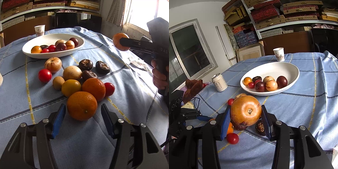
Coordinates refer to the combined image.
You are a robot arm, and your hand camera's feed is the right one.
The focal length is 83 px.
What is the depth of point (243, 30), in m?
1.473
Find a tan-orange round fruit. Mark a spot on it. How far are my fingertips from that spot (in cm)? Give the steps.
Where the fingertips would meet: pixel (247, 108), depth: about 12.9 cm
Tan-orange round fruit: pixel (246, 110), depth: about 10.1 cm
Ahead = object depth - fingertip depth = 10.1 - 12.9 = -2.8 cm
Right of the fingertips: about -0.2 cm
Down from the fingertips: about -0.5 cm
Straight-line distance = sqrt(ahead^2 + right^2 + down^2) = sqrt((-2.8)^2 + (-0.2)^2 + (-0.5)^2) = 2.9 cm
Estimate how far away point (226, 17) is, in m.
1.315
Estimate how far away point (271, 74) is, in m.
0.387
